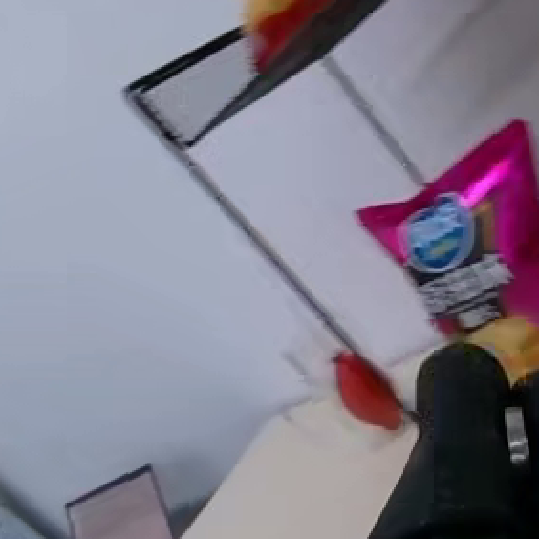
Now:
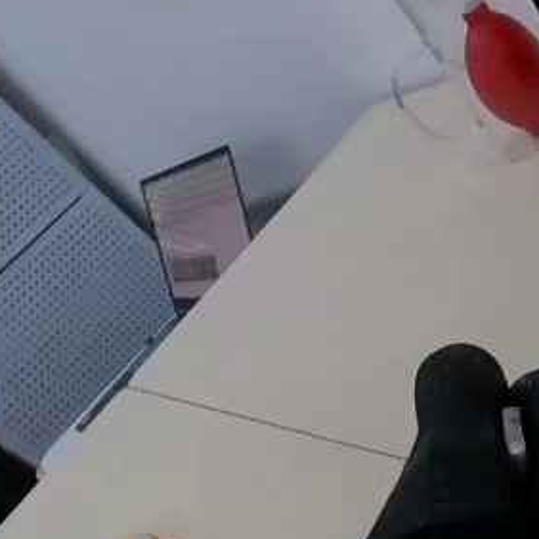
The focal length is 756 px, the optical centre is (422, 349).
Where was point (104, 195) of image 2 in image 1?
[24, 523]
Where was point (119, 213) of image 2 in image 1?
[39, 537]
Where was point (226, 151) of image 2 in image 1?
[148, 469]
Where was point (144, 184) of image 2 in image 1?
[69, 506]
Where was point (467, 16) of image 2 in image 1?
[335, 360]
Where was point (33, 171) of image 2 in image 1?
out of view
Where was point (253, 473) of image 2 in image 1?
out of view
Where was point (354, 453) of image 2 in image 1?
out of view
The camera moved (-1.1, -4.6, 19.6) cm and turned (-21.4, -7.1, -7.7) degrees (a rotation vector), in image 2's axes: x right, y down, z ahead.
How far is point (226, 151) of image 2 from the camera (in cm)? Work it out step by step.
Match in image 1: (148, 469)
Lens distortion: small
Without the rotation = (148, 469) rotated by (21.4, 7.1, 7.7) degrees = (252, 153)
Parallax in x = 252 - 226 = 26 px
Pixels from centre = 252 - 422 = -170 px
Depth = (focal length * move right - pixels from centre * move ahead) / parallax = (756 * (-1.1) - (-170) * 19.6) / 26 = (-831.6 - (-3332)) / 26 = 2500.4 / 26 = 96.2 cm
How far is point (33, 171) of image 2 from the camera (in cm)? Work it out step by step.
Match in image 1: out of view, so can't triangulate
Depth by eye ~ 141.4 cm
